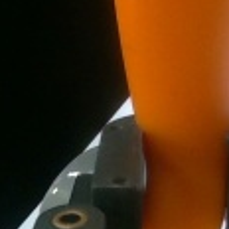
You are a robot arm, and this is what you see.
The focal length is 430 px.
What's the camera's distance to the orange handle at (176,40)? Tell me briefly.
Looks like 85 millimeters.
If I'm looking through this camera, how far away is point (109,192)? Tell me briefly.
Maybe 75 millimeters.
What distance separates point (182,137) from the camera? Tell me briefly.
Looks like 91 millimeters.
